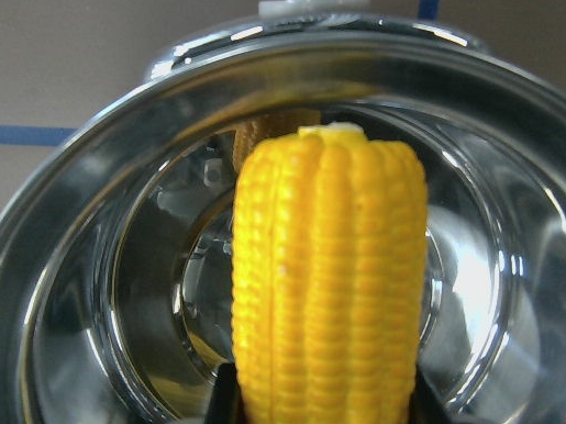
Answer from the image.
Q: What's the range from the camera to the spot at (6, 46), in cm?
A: 25.3 cm
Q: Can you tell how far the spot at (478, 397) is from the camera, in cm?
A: 25.0 cm
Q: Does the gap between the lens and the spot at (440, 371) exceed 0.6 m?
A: Nope
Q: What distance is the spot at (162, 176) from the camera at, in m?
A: 0.200 m
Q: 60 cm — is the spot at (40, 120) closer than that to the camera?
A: Yep
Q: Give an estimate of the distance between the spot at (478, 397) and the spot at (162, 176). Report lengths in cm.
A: 18.4 cm
